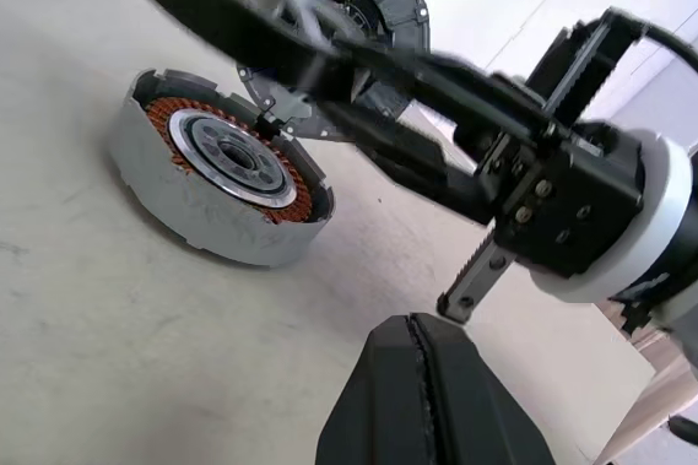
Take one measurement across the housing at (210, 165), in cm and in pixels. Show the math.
Real size ≈ 8.2 cm
Endpoints: (125, 97), (308, 244)
Apparent size = √((308 - 125)² + (244 - 97)²) = 235 px
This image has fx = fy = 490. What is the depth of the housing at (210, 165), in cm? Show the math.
Distance = focal length × real size / apparent size = 490 × 8.2 / 235 = 17.1 cm
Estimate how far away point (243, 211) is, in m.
0.168
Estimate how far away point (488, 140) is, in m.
0.173
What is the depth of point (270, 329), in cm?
17.6
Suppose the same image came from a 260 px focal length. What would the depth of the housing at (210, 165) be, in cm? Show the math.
Distance = focal length × real size / apparent size = 260 × 8.2 / 235 = 9.1 cm
